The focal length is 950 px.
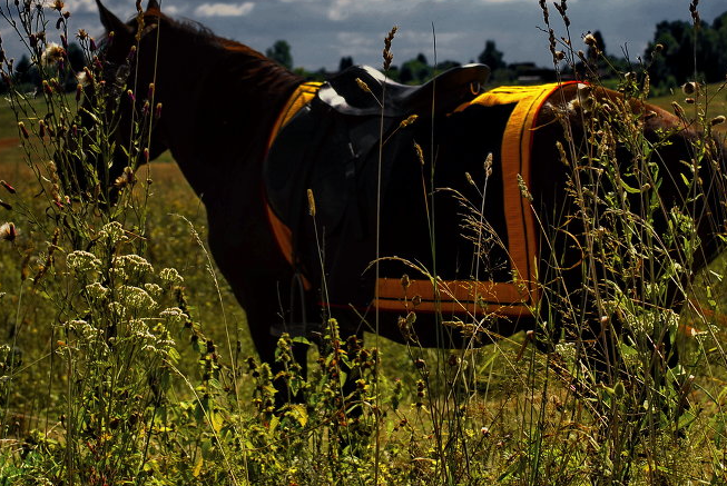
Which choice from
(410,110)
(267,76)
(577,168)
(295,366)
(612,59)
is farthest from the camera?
(267,76)

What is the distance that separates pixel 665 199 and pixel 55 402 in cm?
316

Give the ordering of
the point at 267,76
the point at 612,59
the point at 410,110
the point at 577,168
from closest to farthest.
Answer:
the point at 577,168 → the point at 612,59 → the point at 410,110 → the point at 267,76

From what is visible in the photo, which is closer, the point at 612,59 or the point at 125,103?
the point at 612,59

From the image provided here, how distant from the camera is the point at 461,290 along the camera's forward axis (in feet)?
12.6

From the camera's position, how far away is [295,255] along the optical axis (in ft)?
14.4

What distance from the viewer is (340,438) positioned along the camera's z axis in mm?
3146

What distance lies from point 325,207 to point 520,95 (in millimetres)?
1009

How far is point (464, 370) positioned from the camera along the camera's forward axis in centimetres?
242

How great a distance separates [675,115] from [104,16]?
315 centimetres

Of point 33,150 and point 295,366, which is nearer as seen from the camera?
point 33,150

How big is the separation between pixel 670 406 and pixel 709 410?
2000 millimetres

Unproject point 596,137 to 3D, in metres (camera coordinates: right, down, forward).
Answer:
(0.68, -0.31, 2.78)

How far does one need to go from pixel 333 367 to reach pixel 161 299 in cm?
315

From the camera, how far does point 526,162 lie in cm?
382

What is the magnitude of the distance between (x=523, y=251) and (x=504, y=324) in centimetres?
40

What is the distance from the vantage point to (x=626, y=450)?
2254 millimetres

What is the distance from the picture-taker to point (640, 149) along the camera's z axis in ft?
7.23

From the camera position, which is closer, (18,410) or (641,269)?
(641,269)

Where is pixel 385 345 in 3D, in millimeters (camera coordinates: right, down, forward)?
(153, 697, 6545)

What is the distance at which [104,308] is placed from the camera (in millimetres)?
2256

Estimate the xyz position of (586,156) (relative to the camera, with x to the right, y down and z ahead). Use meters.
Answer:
(0.57, -0.22, 2.41)

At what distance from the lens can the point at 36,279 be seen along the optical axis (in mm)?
2377
